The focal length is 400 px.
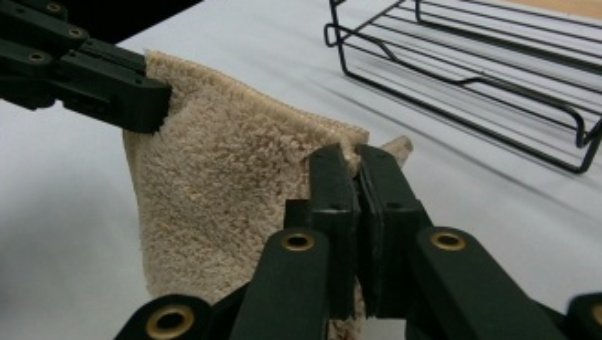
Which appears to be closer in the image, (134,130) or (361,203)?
(361,203)

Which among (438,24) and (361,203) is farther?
(438,24)

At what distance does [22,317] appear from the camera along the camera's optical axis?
24.3 cm

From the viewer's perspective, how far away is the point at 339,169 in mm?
96

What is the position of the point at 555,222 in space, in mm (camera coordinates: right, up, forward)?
(138, -28, 213)

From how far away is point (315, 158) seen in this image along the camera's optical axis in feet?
0.35

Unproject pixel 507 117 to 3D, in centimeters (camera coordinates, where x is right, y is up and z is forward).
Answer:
(14.6, 3.7, 27.4)

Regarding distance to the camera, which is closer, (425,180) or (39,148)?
(425,180)

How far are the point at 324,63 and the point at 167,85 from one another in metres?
0.23

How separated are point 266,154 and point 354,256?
67 millimetres

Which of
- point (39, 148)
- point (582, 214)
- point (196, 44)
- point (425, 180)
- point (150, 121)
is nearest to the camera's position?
point (150, 121)

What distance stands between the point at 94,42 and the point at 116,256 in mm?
146

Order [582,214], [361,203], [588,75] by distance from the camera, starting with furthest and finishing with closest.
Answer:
1. [588,75]
2. [582,214]
3. [361,203]

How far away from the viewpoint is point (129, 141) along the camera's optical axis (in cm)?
18.1

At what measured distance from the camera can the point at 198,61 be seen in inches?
16.62

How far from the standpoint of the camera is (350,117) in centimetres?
30.9

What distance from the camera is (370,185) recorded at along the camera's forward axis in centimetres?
8.9

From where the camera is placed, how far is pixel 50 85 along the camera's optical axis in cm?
15.1

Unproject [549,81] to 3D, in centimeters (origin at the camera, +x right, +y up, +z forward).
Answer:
(18.7, 6.7, 28.9)

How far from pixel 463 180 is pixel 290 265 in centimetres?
20.9

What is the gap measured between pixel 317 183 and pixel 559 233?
7.17 inches

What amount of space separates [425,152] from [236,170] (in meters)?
0.16

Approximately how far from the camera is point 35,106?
0.16 m
